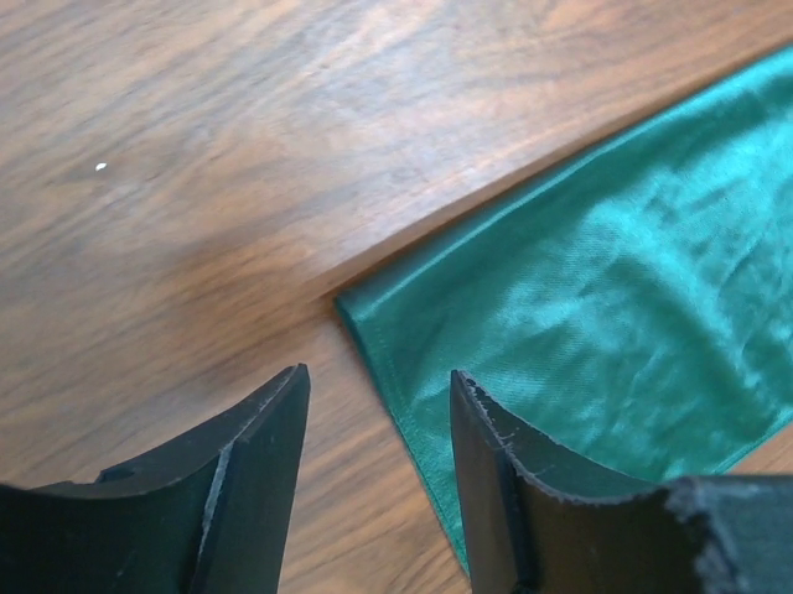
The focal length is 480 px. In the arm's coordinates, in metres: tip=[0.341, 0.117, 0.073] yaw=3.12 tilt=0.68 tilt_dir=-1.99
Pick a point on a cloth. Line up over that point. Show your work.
Cloth: pixel (615, 297)
Where the gripper would land: (341, 329)
Offset right in the image ≈ 0.146 m
Offset up in the image ≈ 0.004 m
Image right, in the arm's axes = (cos(yaw), sin(yaw)) = (cos(3.12), sin(3.12)) = (-1.000, 0.022)
Image up, in the arm's axes = (-sin(yaw), cos(yaw)) = (-0.022, -1.000)
Move = offset right × image right + offset up × image up = 0.146 × (-1.000, 0.022) + 0.004 × (-0.022, -1.000) = (-0.146, -0.001) m
New position = tip + move = (0.341, 0.117) + (-0.146, -0.001) = (0.195, 0.116) m
Distance to move = √((-0.146)² + (-0.001)²) = 0.146 m
Lined up before moving (within 0.02 m)? 0.146 ≥ 0.02, so no
